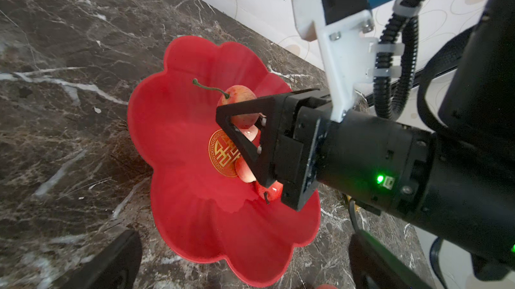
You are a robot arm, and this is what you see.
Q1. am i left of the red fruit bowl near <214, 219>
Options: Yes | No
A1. No

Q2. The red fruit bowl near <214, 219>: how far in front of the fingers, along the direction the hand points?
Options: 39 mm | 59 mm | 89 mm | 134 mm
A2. 89 mm

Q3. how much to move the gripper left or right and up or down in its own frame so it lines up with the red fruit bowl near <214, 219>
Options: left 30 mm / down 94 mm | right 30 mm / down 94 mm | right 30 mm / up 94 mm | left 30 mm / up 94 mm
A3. left 30 mm / down 94 mm

